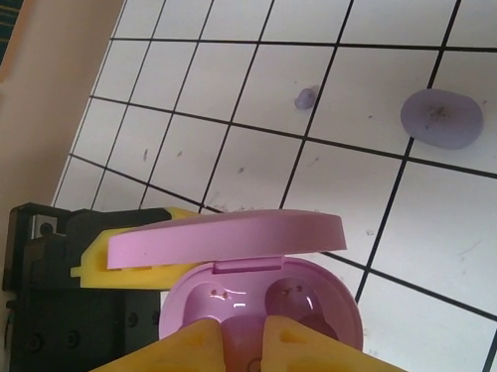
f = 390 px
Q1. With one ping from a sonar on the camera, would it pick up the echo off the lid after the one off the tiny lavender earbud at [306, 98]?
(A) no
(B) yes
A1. (A)

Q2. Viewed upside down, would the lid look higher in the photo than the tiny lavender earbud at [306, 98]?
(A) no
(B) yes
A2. (B)

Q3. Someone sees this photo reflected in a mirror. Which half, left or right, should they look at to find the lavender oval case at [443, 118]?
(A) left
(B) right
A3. (A)

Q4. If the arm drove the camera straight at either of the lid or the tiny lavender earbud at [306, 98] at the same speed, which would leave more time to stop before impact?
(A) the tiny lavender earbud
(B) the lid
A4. (A)

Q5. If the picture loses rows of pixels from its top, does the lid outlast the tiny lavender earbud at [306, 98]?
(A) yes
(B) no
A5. (A)

